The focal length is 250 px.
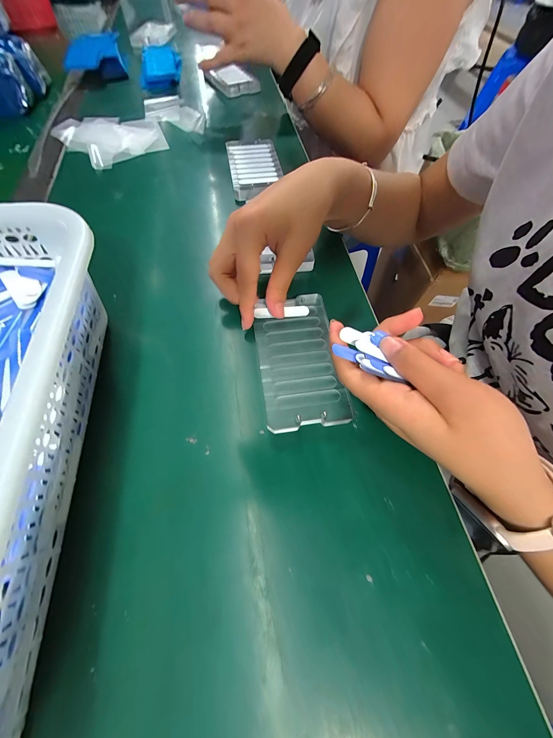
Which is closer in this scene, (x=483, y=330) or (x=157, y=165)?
(x=483, y=330)

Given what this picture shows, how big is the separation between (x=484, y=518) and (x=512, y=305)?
161 mm

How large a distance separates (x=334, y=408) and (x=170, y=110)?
0.550 metres

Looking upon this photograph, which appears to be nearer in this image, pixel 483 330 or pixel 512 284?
pixel 512 284

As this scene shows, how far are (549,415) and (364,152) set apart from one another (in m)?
0.476

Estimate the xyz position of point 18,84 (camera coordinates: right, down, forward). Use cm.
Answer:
(-40.2, -44.1, 38.2)

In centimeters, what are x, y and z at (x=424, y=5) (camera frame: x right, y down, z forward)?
(20.1, -49.2, 33.4)

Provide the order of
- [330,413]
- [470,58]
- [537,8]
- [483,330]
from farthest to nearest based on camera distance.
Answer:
[537,8]
[470,58]
[483,330]
[330,413]

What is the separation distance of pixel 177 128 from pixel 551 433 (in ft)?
1.943

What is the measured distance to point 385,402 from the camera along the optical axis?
149 mm

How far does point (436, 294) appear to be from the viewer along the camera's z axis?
2.277 ft

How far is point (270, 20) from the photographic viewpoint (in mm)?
345

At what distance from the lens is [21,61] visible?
0.391 meters

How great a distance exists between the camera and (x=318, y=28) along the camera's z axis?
1.290 ft

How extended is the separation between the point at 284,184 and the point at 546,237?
0.188m

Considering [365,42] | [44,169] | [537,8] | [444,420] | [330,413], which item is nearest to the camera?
[444,420]

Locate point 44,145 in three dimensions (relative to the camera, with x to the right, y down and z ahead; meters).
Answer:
(-0.326, -0.313, 0.346)

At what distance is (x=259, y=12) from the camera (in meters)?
0.331

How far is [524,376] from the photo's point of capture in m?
0.189

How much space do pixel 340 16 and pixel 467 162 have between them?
1.112ft

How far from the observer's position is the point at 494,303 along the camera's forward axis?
0.692 ft

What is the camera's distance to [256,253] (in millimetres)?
189
